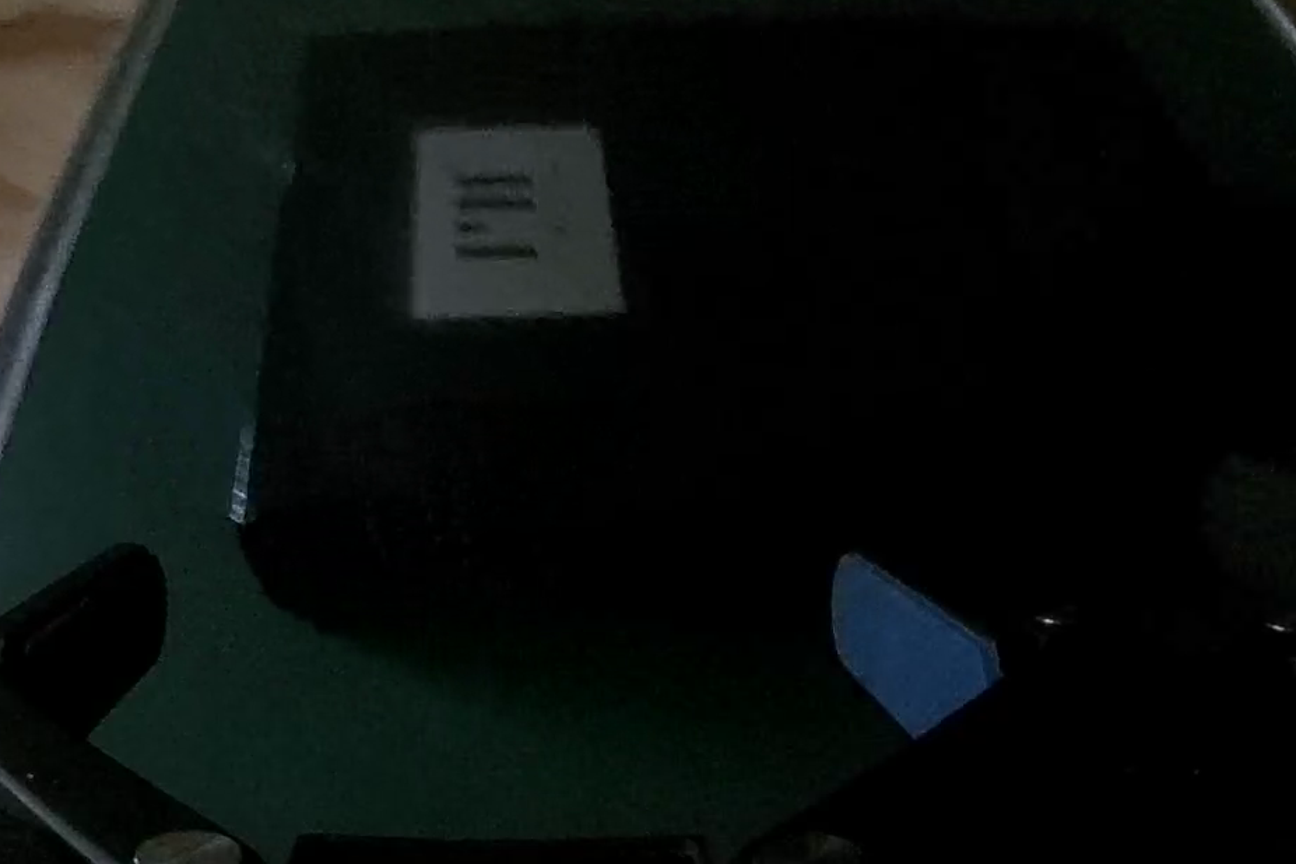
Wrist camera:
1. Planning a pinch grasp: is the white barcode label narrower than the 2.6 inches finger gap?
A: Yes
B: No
A
